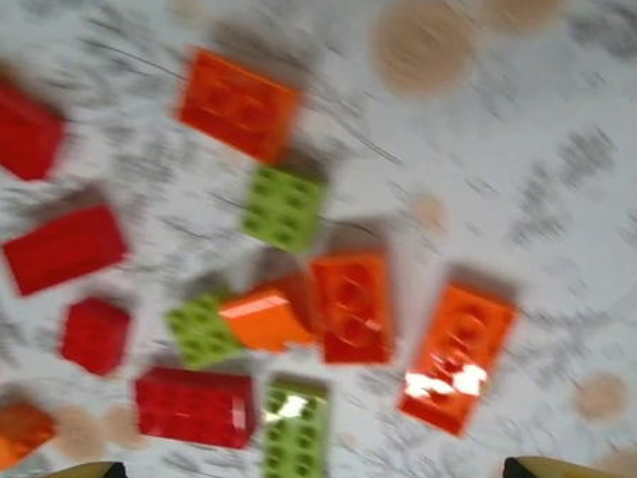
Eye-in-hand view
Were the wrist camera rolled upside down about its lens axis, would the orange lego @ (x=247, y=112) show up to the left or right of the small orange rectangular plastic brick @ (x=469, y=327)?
Right.
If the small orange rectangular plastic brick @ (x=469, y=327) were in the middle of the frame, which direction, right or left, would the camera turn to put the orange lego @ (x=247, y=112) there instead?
Left.
